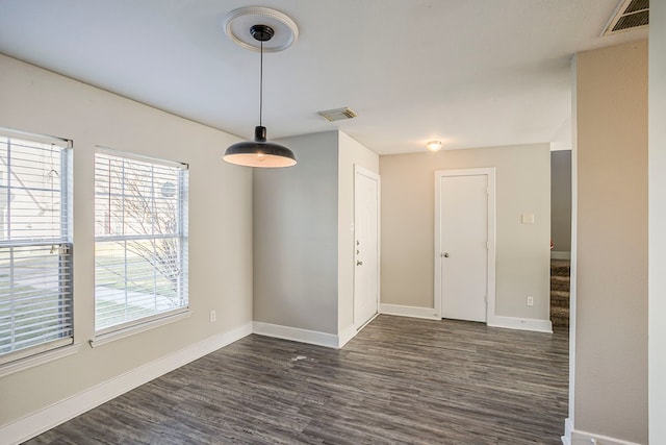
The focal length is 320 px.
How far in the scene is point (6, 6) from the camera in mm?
1608

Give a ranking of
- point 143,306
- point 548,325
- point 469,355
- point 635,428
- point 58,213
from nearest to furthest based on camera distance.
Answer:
point 635,428 < point 58,213 < point 143,306 < point 469,355 < point 548,325

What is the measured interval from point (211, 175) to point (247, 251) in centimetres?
110

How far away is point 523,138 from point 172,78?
4.05m

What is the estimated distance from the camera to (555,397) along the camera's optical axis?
270cm

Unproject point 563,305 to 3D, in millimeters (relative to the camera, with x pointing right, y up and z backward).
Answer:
(3224, -1165, -4488)

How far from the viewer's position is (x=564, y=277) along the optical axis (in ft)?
15.3

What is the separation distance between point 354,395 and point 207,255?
2.15 metres

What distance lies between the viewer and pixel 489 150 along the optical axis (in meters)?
4.64

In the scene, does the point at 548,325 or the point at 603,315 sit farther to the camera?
the point at 548,325

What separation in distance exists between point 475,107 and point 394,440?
284 centimetres

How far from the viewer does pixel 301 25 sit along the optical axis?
176 centimetres

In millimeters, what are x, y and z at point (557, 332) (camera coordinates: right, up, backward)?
(2976, -1464, -4258)

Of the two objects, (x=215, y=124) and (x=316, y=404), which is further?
(x=215, y=124)

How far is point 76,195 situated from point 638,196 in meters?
3.83

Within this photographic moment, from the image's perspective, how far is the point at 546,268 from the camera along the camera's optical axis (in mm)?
4352

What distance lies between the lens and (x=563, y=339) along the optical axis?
13.3 ft

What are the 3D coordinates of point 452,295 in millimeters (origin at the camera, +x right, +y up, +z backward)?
(1793, -1096, -4828)

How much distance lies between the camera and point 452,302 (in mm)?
4832

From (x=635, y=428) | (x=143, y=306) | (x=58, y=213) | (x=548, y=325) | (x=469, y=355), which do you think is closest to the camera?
(x=635, y=428)

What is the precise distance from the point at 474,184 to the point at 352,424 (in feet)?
12.1

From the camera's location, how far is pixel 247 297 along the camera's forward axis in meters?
4.24
